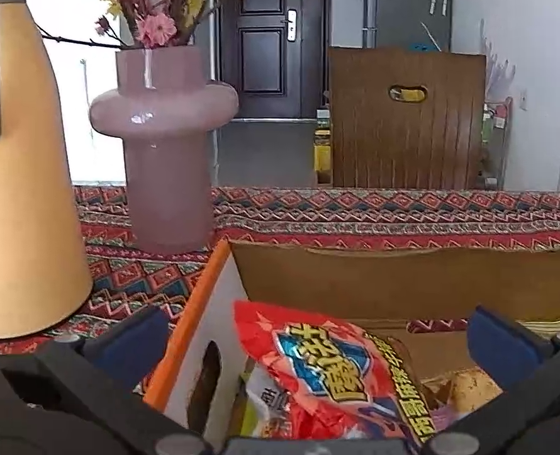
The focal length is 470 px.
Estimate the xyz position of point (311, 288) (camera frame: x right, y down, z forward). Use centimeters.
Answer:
(2.2, 4.4, 33.4)

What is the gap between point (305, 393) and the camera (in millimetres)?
184

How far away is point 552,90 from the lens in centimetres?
144.2

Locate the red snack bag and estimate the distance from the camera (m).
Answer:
(331, 382), 0.193 m

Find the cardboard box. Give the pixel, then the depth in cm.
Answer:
(441, 272), 31.9 cm

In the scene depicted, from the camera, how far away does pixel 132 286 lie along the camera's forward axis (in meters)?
0.41

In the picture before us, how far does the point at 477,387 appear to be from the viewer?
0.24m

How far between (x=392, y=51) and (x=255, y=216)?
0.74 metres

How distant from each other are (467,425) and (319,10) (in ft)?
15.69

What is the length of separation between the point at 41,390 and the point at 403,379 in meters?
0.18

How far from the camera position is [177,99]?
40.4 centimetres

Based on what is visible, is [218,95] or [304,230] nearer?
[218,95]

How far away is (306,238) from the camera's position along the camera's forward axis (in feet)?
1.63

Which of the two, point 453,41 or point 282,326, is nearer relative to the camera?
point 282,326

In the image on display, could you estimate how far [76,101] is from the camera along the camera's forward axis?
2585mm

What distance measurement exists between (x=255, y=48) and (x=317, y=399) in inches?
185.57

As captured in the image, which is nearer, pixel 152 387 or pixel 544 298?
pixel 152 387

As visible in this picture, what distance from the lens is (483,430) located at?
0.06 metres

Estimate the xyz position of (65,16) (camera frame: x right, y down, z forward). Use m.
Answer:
(-1.270, -1.191, 2.330)
